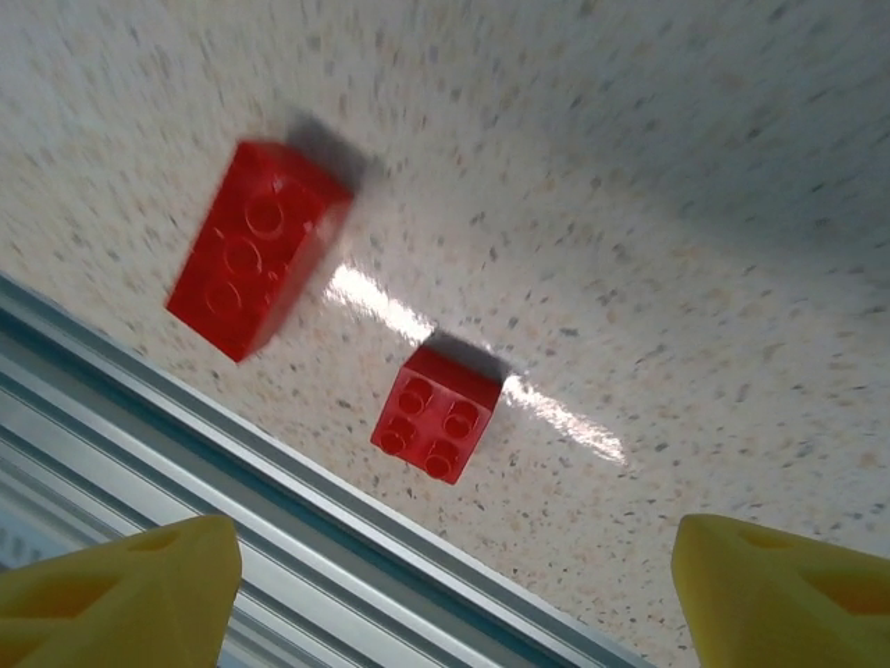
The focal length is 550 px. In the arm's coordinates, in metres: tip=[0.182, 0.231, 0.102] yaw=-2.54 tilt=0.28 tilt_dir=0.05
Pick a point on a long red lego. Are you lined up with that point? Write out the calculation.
Long red lego: pixel (259, 248)
Where the gripper would land: (521, 362)
Error right in the picture ≈ -0.077 m
Error up in the picture ≈ 0.037 m
Picture right, in the arm's axes = (cos(yaw), sin(yaw)) = (cos(-2.54), sin(-2.54)) = (-0.824, -0.566)
Picture up, in the arm's axes = (-sin(yaw), cos(yaw)) = (0.566, -0.824)
Move = error right × picture right + error up × picture up = -0.077 × (-0.824, -0.566) + 0.037 × (0.566, -0.824) = (0.084, 0.013) m
New position = tip + move = (0.182, 0.231) + (0.084, 0.013) = (0.266, 0.244) m
Distance to move = √(0.084² + 0.013²) = 0.085 m
Lined up (within 0.02 m)? 0.085 ≥ 0.02, so no
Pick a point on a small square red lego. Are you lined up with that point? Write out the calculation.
Small square red lego: pixel (435, 414)
Where the gripper would land: (521, 362)
Error right in the picture ≈ -0.025 m
Error up in the picture ≈ -0.013 m
Picture right, in the arm's axes = (cos(yaw), sin(yaw)) = (cos(-2.54), sin(-2.54)) = (-0.824, -0.566)
Picture up, in the arm's axes = (-sin(yaw), cos(yaw)) = (0.566, -0.824)
Move = error right × picture right + error up × picture up = -0.025 × (-0.824, -0.566) + (-0.013) × (0.566, -0.824) = (0.013, 0.025) m
New position = tip + move = (0.182, 0.231) + (0.013, 0.025) = (0.195, 0.256) m
Distance to move = √(0.013² + 0.025²) = 0.028 m
Lined up (within 0.02 m)? 0.028 ≥ 0.02, so no
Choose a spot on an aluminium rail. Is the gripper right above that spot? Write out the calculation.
Aluminium rail: pixel (209, 418)
Where the gripper would land: (521, 362)
Error right in the picture ≈ -0.128 m
Error up in the picture ≈ -0.037 m
Picture right, in the arm's axes = (cos(yaw), sin(yaw)) = (cos(-2.54), sin(-2.54)) = (-0.824, -0.566)
Picture up, in the arm's axes = (-sin(yaw), cos(yaw)) = (0.566, -0.824)
Move = error right × picture right + error up × picture up = -0.128 × (-0.824, -0.566) + (-0.037) × (0.566, -0.824) = (0.085, 0.103) m
New position = tip + move = (0.182, 0.231) + (0.085, 0.103) = (0.267, 0.334) m
Distance to move = √(0.085² + 0.103²) = 0.134 m
Lined up (within 0.02 m)? 0.134 ≥ 0.02, so no
